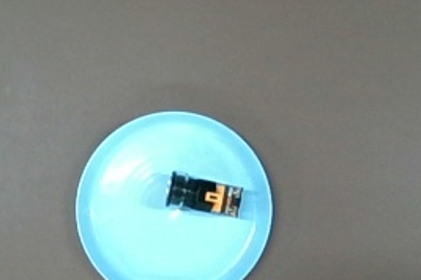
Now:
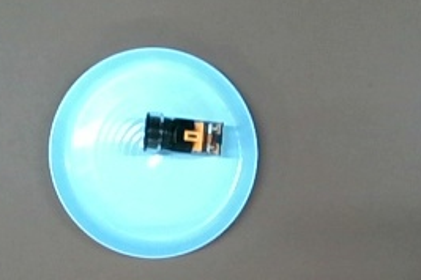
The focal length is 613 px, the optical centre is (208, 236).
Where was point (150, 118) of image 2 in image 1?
[176, 177]
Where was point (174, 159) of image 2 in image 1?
[193, 216]
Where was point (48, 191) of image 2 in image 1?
[71, 233]
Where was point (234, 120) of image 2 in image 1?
[252, 186]
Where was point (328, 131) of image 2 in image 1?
[338, 204]
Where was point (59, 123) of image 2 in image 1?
[89, 171]
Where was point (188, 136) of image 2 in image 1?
[209, 196]
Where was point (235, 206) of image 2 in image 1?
[245, 266]
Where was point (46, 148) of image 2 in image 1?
[74, 193]
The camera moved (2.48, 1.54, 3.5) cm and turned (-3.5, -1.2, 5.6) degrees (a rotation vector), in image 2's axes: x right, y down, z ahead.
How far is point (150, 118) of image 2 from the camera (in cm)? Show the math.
In image 1: (176, 177)
Lens distortion: small
Without the rotation = (176, 177) rotated by (3.5, 1.2, -5.6) degrees = (181, 142)
Shift in x = 181 - 150 = 31 px
Pixels from centre = 181 - 208 = -27 px
Depth = (focal length * move right - pixels from centre * move ahead) / shift = (613 * 2.48 - (-27) * 3.5) / 31 = (1520.24 - (-94.5)) / 31 = 1614.74 / 31 = 52.1 cm
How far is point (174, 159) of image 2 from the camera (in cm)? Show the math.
In image 1: (193, 216)
Lens distortion: small
Without the rotation = (193, 216) rotated by (3.5, 1.2, -5.6) degrees = (202, 179)
Shift in x = 202 - 174 = 28 px
Pixels from centre = 202 - 208 = -6 px
Depth = (focal length * move right - pixels from centre * move ahead) / shift = (613 * 2.48 - (-6) * 3.5) / 28 = (1520.24 - (-21)) / 28 = 1541.24 / 28 = 55.0 cm
